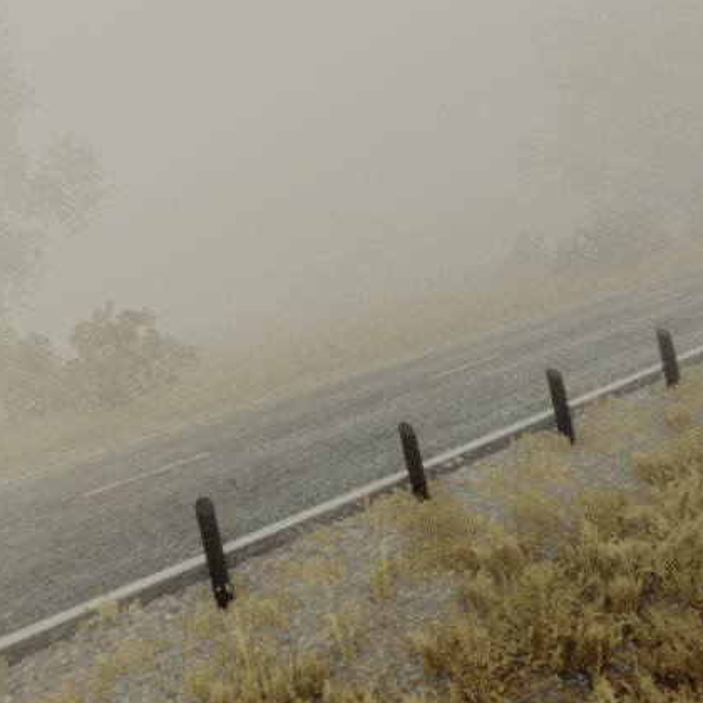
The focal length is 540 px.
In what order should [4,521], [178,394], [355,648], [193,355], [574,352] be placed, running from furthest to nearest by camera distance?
[193,355] > [178,394] > [574,352] > [4,521] > [355,648]

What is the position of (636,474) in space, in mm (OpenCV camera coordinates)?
(3255, 1372, 6871)

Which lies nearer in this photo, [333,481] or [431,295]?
[333,481]

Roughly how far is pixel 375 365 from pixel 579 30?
3192 centimetres

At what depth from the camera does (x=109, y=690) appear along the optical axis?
455 centimetres

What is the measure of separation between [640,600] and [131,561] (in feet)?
17.0

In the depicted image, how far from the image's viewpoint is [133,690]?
15.1ft

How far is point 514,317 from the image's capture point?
67.8 feet

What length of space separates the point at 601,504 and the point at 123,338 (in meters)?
16.1

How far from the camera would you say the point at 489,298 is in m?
25.6

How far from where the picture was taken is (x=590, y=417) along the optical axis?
29.2 ft

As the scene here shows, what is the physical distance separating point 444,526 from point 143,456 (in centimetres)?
722

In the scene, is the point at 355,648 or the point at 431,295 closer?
the point at 355,648

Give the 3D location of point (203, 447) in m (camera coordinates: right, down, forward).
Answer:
(-2.92, 1.83, 10.41)

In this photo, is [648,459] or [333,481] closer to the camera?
[648,459]

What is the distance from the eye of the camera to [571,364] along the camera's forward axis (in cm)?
1154

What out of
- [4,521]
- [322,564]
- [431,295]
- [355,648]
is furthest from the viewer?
[431,295]

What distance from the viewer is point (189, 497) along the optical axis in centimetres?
798

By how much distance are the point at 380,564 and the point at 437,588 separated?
64 centimetres
